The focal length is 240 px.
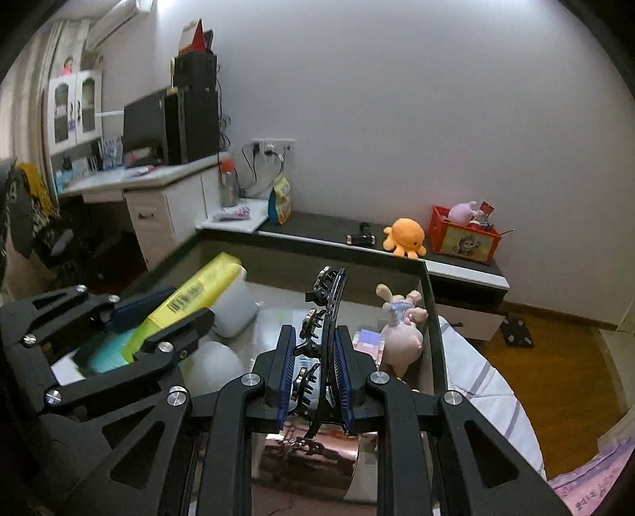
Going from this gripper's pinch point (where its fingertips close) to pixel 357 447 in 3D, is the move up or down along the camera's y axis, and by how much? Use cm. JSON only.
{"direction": "down", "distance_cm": 6.0}

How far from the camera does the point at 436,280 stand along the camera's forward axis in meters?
0.889

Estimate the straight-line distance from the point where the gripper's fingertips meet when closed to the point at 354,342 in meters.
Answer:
0.044

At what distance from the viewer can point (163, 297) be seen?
13.1 cm

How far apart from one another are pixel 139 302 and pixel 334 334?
0.110 metres

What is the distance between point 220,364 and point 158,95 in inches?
59.85

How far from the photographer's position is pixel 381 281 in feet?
0.863

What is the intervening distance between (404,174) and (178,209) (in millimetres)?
1033

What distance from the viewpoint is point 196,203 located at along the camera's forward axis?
1011 mm

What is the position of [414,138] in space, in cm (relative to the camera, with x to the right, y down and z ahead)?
(47.1, -61.3, 92.9)

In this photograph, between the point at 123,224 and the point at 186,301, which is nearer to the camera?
the point at 186,301

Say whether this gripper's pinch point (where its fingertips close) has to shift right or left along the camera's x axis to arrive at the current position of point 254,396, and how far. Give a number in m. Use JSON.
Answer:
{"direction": "left", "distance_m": 0.020}

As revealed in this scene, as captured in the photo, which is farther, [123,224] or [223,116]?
[123,224]

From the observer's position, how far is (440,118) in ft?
2.749

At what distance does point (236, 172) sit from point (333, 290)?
1314 millimetres

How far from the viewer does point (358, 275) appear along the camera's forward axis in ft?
0.877

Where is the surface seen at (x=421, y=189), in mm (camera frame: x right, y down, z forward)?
(530, -398, 1054)

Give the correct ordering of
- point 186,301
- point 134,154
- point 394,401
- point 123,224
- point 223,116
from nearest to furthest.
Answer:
point 394,401
point 186,301
point 223,116
point 134,154
point 123,224

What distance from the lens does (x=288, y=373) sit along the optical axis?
84 mm

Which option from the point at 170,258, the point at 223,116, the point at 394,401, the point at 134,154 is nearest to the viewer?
the point at 394,401

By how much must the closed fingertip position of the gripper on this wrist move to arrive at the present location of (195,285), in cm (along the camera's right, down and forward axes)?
(-7.5, -2.8, 1.3)

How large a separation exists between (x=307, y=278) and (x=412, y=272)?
0.118m

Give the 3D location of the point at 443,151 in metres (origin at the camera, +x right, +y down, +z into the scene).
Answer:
(0.610, -0.561, 0.921)

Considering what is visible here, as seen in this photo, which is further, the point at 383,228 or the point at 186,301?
the point at 383,228

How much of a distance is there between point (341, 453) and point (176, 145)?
1.201m

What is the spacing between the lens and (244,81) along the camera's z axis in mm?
940

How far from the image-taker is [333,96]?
91.3 cm
